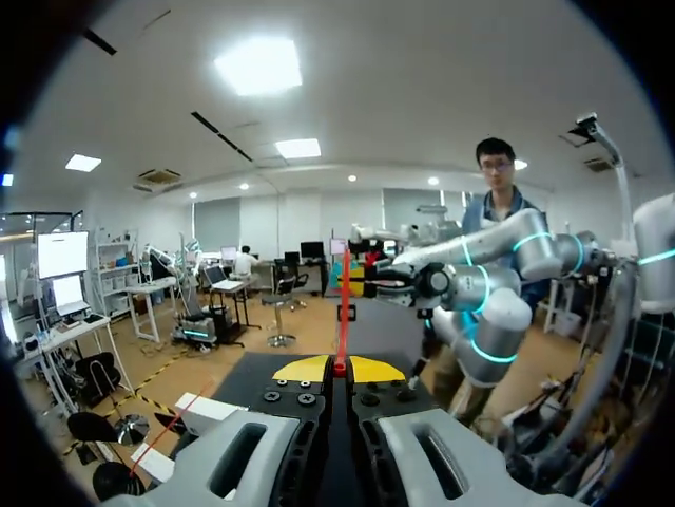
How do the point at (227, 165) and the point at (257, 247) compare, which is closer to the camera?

the point at (227, 165)

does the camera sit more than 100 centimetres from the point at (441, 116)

yes

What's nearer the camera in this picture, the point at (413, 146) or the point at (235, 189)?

the point at (413, 146)

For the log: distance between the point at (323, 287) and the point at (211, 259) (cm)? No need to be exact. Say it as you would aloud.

three hundred twenty centimetres

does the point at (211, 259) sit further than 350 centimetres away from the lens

yes

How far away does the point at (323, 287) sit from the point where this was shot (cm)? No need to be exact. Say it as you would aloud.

five hundred ten centimetres

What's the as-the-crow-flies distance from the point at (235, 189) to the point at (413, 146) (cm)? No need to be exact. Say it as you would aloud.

four hundred eight centimetres

